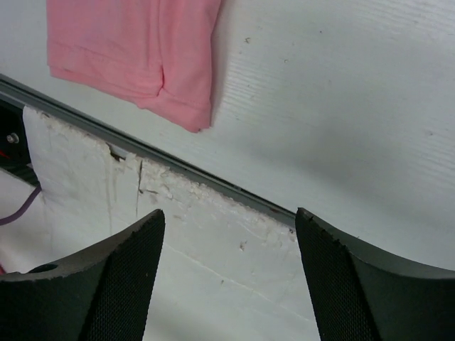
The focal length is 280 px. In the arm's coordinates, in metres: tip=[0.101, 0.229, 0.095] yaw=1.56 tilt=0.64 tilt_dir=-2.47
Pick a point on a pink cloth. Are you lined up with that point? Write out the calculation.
Pink cloth: at (143, 51)
Spot straight below the gripper: (278, 158)
Offset right in the picture ≈ -0.110 m
Offset up in the picture ≈ 0.080 m
Picture right, in the arm's axes = (cos(yaw), sin(yaw)) = (cos(1.56), sin(1.56)) = (0.011, 1.000)
Picture up, in the arm's axes = (-sin(yaw), cos(yaw)) = (-1.000, 0.011)
Move = offset right * picture right + offset up * picture up = -0.110 * (0.011, 1.000) + 0.080 * (-1.000, 0.011) = (-0.081, -0.109) m
Target = tip + move = (0.101, 0.229) + (-0.081, -0.109) = (0.020, 0.120) m
Distance to move = sqrt((-0.081)^2 + (-0.109)^2) = 0.136 m
Lined up (within 0.02 m)? 0.136 >= 0.02, so no
